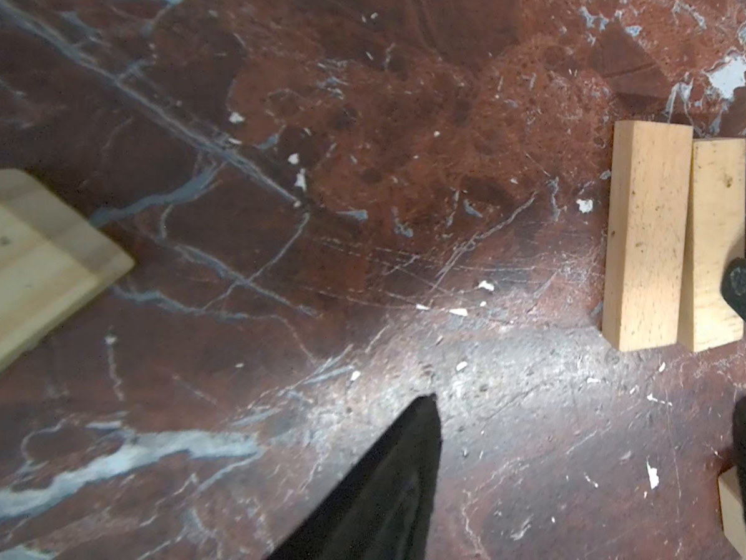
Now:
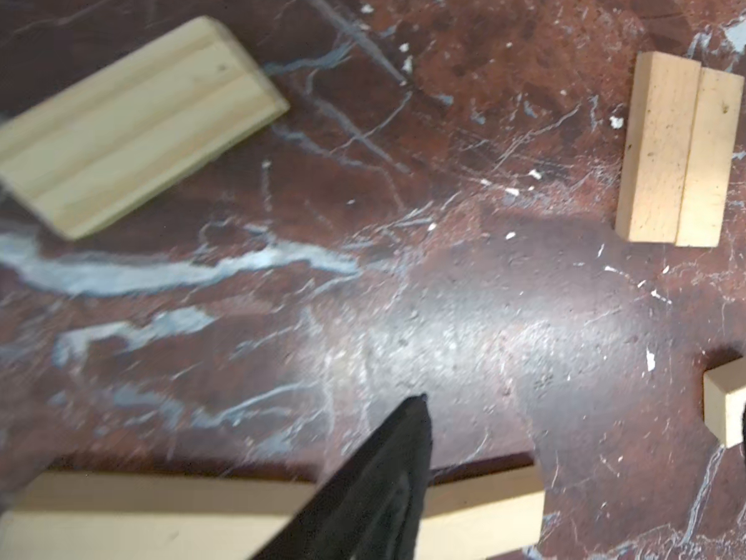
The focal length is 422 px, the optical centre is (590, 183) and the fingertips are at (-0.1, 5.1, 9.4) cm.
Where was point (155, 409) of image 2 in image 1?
out of view
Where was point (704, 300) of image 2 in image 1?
[711, 392]
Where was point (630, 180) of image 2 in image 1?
[616, 278]
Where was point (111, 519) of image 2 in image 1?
out of view
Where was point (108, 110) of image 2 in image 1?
out of view
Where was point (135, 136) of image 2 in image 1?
out of view
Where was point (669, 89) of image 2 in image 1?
[656, 163]
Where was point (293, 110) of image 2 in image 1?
[142, 264]
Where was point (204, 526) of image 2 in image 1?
out of view
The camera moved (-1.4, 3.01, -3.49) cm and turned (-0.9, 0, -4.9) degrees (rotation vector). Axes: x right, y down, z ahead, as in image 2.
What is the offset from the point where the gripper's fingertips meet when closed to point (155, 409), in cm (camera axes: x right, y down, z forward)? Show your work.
Same point in image 1: out of view, so can't triangulate
Depth: about 13.8 cm
Right of the camera: about -14.3 cm
Down from the camera: about 6.9 cm
From the fingertips = (right, down, depth) - fingertips = (-14.3, 6.9, 13.8) - (-0.1, 5.1, 9.4) = (-14.2, 1.8, 4.4) cm
Between the fingers? no
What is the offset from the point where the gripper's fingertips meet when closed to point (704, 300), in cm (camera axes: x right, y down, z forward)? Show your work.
Same point in image 1: (711, 392)
Lens distortion: small
With the camera's turn undone = (711, 392) rotated by (0.9, 0, 4.9) degrees = (692, 393)
Parallax in y = 393 - 300 = 93 px
Pixels from centre = 393 - 183 = 210 px
Depth = (focal length * move down - pixels from centre * move ahead) / parallax = (422 * 3.01 - 210 * (-3.49)) / 93 = (1270.22 - (-732.9)) / 93 = 2003.12 / 93 = 21.5 cm
Right of the camera: about 5.8 cm
Down from the camera: about 5.5 cm
From the fingertips = (right, down, depth) - fingertips = (5.8, 5.5, 21.5) - (-0.1, 5.1, 9.4) = (5.9, 0.4, 12.1) cm
Between the fingers? no
